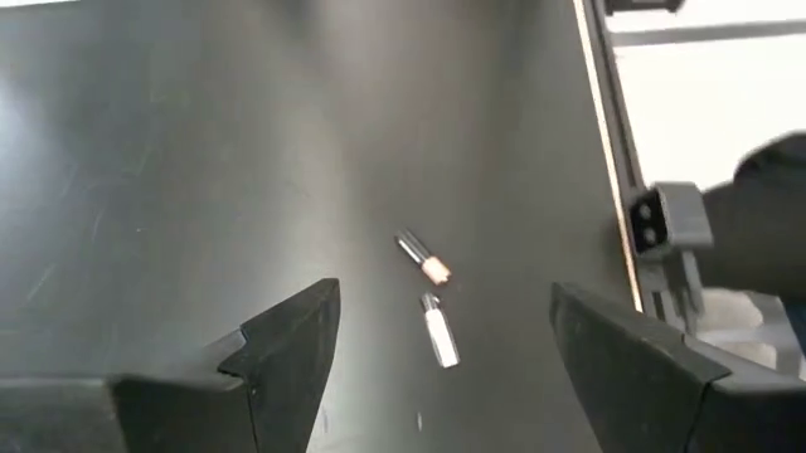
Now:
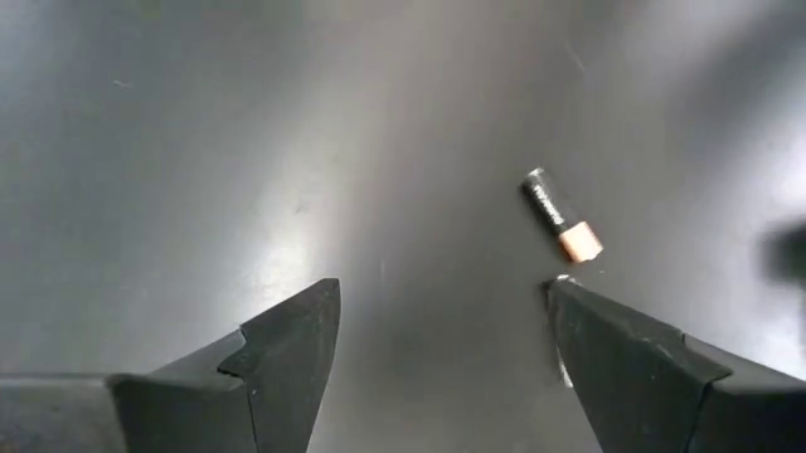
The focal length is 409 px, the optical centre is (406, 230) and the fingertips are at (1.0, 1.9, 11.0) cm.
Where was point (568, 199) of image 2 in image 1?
[423, 244]
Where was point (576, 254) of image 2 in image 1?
[434, 279]
